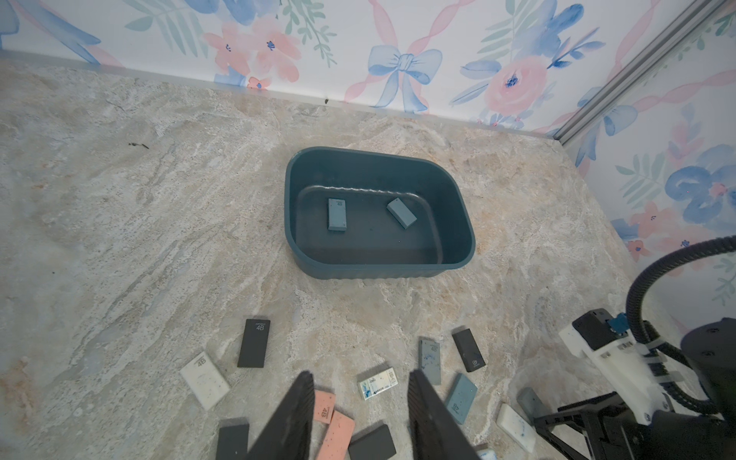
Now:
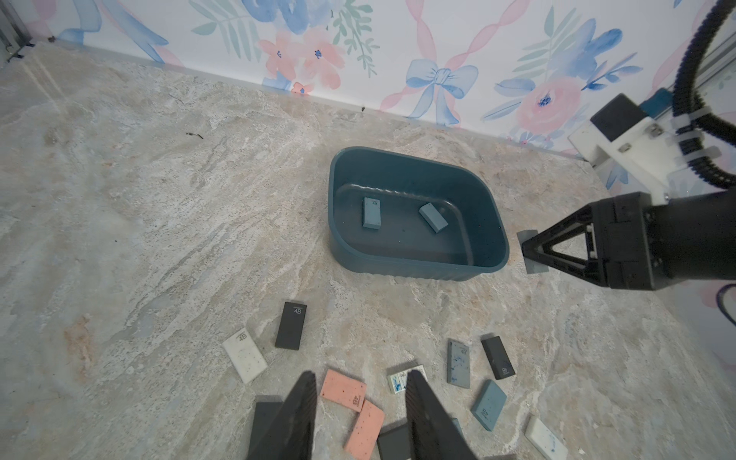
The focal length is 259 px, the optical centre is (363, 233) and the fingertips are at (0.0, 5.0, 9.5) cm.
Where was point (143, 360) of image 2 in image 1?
[93, 399]
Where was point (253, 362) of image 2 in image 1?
[214, 386]
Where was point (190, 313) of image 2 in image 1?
[143, 342]
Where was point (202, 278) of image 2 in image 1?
[154, 302]
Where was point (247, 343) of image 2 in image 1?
[207, 368]
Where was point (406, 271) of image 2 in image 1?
[373, 274]
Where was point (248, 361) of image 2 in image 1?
[209, 387]
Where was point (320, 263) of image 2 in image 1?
[284, 273]
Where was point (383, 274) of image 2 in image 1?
[350, 278]
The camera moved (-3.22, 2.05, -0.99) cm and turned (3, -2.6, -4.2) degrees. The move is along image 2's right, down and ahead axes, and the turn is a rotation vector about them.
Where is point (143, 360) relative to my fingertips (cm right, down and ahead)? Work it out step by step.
Match in image 1: (93, 399)
Lens distortion: small
With the camera's turn undone = (93, 399) rotated by (-3, 2.6, 4.2) degrees = (97, 391)
Disparity in x = 97 − 143 = -46 px
Pixels from centre = 97 − 363 = -266 px
Depth = (focal length × move right − pixels from centre × move ahead) / disparity = (259 × (-3.22) − (-266) × (-0.99)) / (-46) = (-833.98 − 263.34) / (-46) = -1097.32 / (-46) = 23.9 cm
Right of the camera ≈ -20.3 cm
Down from the camera ≈ 11.0 cm
Offset = (right, down, depth) − fingertips = (-20.3, 11.0, 23.9) − (0.0, 5.0, 9.5) = (-20.3, 6.0, 14.4) cm
If I closed now, would that point be between the fingertips? no
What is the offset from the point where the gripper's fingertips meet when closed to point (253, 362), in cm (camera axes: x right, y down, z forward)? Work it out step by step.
Match in image 1: (214, 386)
Lens distortion: small
With the camera's turn undone = (214, 386) rotated by (-3, 2.6, 4.2) degrees = (214, 389)
Disparity in x = 214 − 253 = -39 px
Pixels from centre = 214 − 363 = -149 px
Depth = (focal length × move right − pixels from centre × move ahead) / disparity = (259 × (-3.22) − (-149) × (-0.99)) / (-39) = (-833.98 − 147.51) / (-39) = -981.49 / (-39) = 25.2 cm
Right of the camera ≈ -10.7 cm
Down from the camera ≈ 11.7 cm
Offset = (right, down, depth) − fingertips = (-10.7, 11.7, 25.2) − (0.0, 5.0, 9.5) = (-10.7, 6.7, 15.7) cm
If I closed now, would that point be between the fingertips? no
